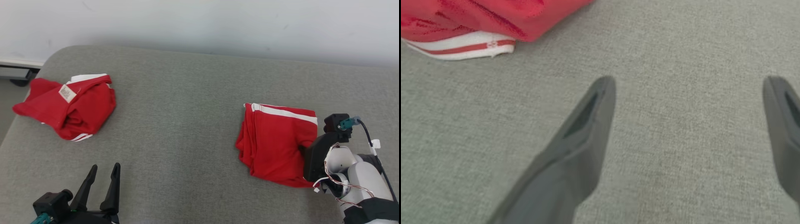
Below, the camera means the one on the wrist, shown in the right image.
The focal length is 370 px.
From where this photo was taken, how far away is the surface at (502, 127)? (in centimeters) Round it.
20 cm
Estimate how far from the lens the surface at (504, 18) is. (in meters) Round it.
0.21 m
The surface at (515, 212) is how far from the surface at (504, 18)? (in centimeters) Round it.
15 cm
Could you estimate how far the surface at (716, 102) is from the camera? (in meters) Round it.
0.22 m
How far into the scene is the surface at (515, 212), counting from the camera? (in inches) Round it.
3 in
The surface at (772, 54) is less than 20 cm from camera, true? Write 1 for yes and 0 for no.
0
